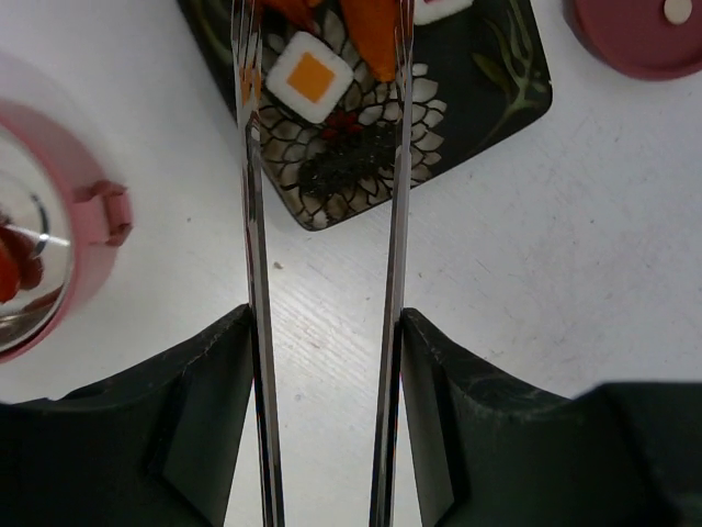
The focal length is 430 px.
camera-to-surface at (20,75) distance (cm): 24.9
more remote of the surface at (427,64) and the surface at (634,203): surface at (634,203)
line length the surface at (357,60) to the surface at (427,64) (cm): 4.7
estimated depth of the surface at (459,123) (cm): 28.7
